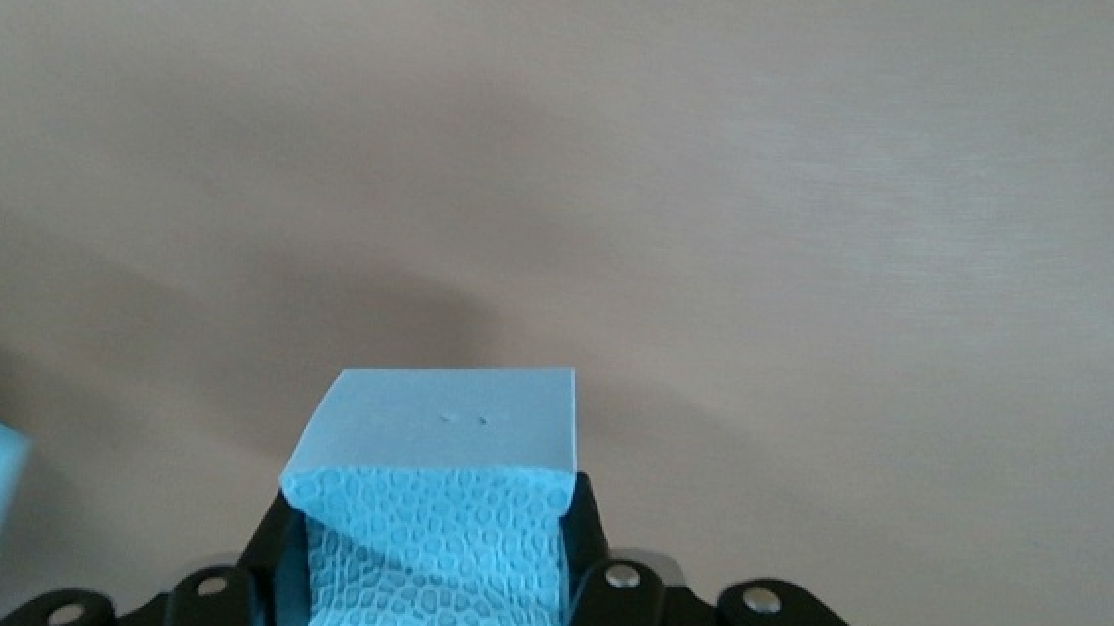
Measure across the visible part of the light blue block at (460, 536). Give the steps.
Actual size ≈ 4.6 cm
Edge pixels: (309, 536), (559, 536)
Size in pixels = 559 - 309 = 250 px
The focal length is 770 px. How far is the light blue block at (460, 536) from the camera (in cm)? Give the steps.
Distance = focal length * actual size / size in pixels = 770 * 4.6 / 250 = 14.2 cm
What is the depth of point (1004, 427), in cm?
23.2
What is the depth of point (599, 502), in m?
0.251
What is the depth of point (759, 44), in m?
0.227
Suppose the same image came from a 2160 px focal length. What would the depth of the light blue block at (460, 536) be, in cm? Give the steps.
Distance = focal length * actual size / size in pixels = 2160 * 4.6 / 250 = 39.7 cm
